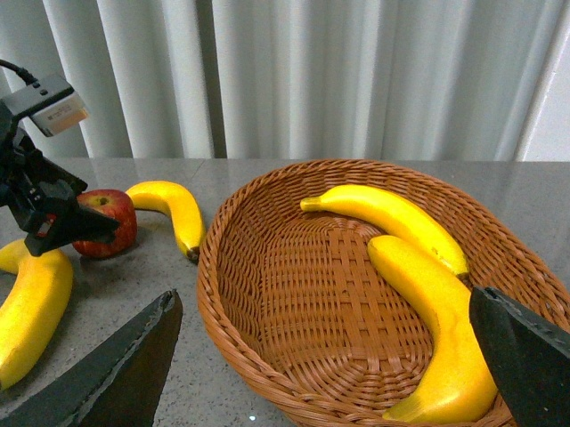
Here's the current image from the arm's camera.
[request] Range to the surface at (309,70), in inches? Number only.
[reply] 22.8
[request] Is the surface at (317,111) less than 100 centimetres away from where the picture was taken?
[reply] yep
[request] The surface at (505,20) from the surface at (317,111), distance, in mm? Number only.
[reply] 319
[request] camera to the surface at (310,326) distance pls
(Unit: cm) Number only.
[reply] 28.2
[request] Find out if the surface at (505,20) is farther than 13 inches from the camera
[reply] yep
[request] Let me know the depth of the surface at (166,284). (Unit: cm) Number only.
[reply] 34.3
